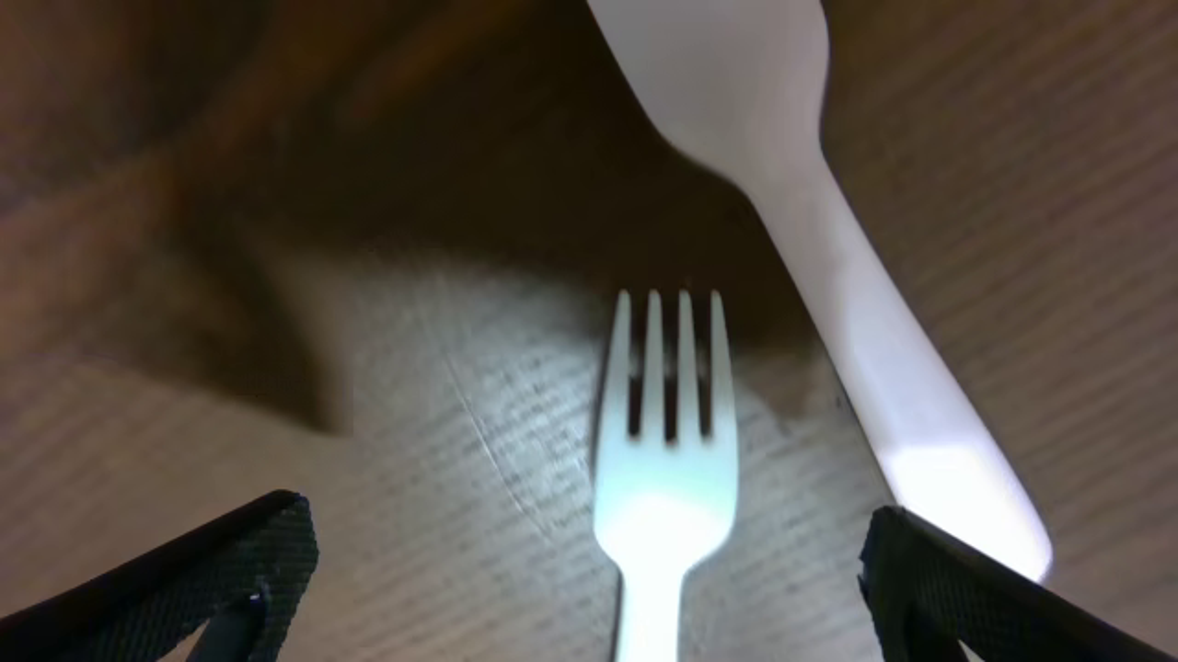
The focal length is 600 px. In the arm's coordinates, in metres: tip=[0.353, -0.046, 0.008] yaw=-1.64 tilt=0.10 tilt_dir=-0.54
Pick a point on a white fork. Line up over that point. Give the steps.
White fork: at (665, 508)
Going straight down, the gripper lands at: (578, 470)
Gap right in the image ~ 0.016 m
Gap up in the image ~ -0.004 m
Image right, in the arm's axes = (cos(yaw), sin(yaw)) = (cos(-1.64), sin(-1.64)) = (-0.069, -0.998)
Image up, in the arm's axes = (-sin(yaw), cos(yaw)) = (0.998, -0.069)
Move = gap right * image right + gap up * image up = 0.016 * (-0.069, -0.998) + (-0.004) * (0.998, -0.069) = (-0.005, -0.016) m
Goal = tip + move = (0.353, -0.046) + (-0.005, -0.016) = (0.348, -0.062) m
Length of the move = sqrt((-0.005)**2 + (-0.016)**2) = 0.017 m
Lined up before the move (within 0.02 m)? 0.017 < 0.02, so yes
